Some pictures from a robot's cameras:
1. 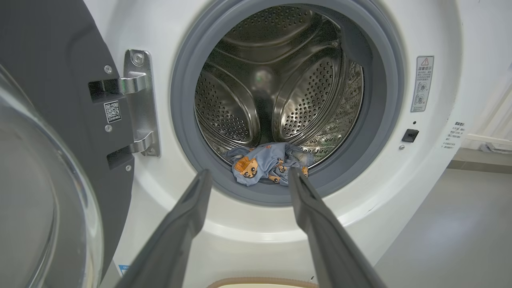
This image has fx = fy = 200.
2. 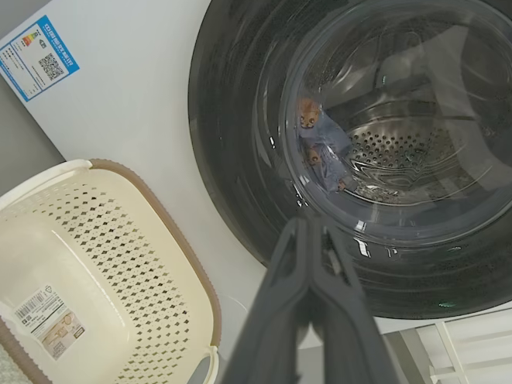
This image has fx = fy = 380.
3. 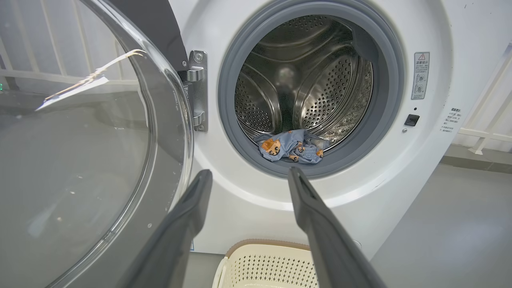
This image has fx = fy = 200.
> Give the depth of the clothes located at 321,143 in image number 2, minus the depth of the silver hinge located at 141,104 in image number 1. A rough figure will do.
268 mm
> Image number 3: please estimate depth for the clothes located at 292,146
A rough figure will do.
438 mm
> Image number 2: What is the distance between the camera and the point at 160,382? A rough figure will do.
484 mm
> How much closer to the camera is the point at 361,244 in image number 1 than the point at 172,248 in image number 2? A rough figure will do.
129 mm
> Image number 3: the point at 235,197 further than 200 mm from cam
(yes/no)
yes
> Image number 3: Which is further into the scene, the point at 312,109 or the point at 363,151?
the point at 312,109
